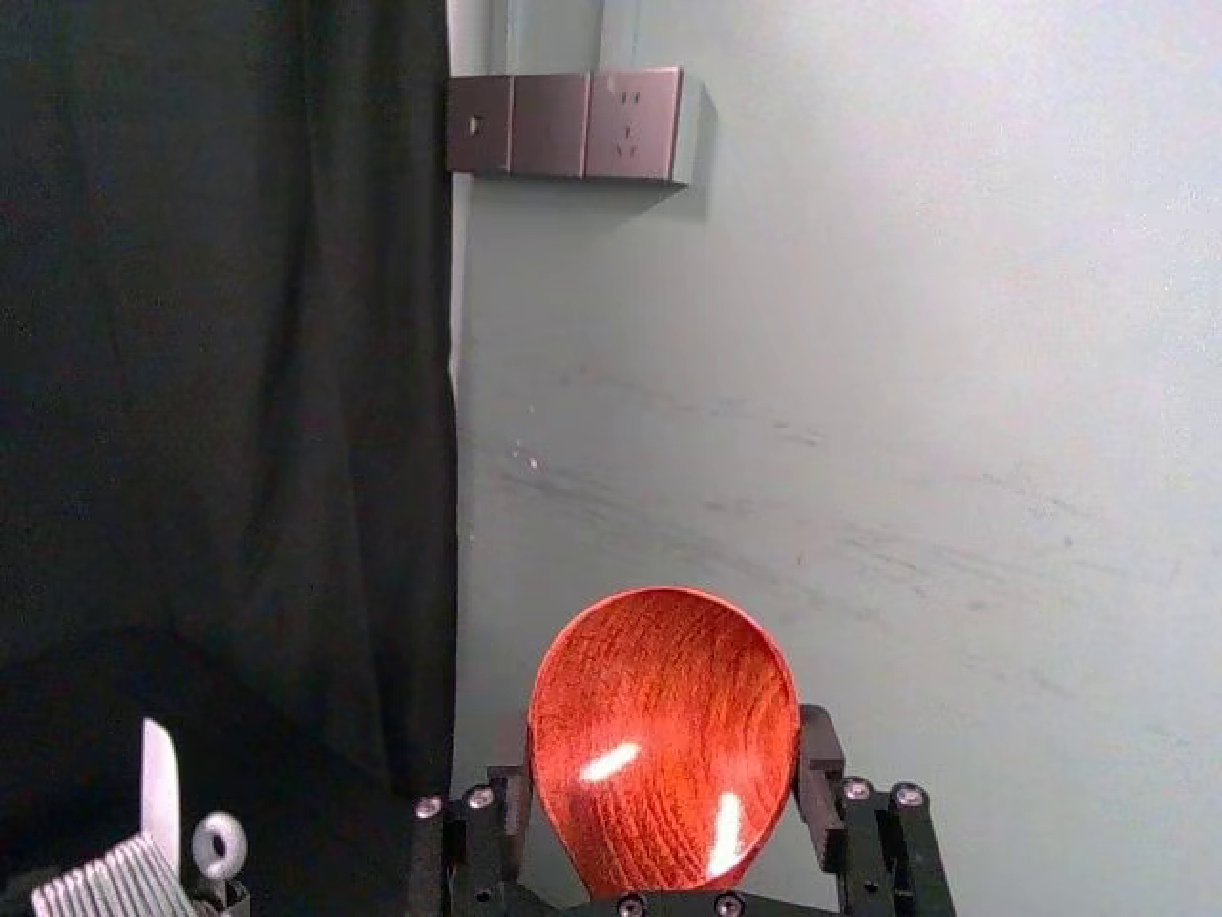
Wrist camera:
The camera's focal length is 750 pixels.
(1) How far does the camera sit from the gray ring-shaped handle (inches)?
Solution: 9.2
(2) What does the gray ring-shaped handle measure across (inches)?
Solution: 0.7
